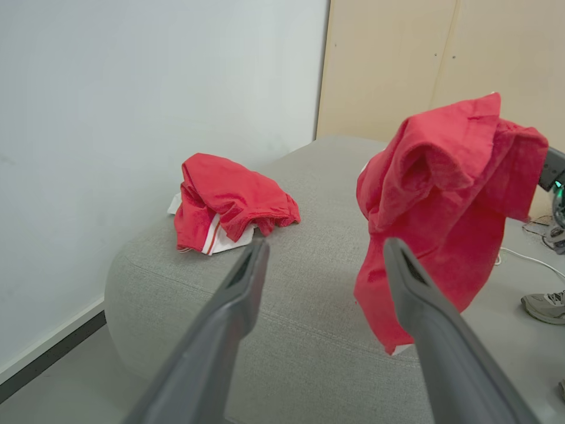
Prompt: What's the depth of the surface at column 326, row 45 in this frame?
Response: 137.9 cm

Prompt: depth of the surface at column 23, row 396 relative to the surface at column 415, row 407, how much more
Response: 27.4 cm

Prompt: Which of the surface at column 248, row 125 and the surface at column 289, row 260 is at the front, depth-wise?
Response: the surface at column 289, row 260

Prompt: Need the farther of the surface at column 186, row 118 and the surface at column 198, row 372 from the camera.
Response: the surface at column 186, row 118

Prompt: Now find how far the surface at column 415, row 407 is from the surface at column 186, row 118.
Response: 82.0 cm

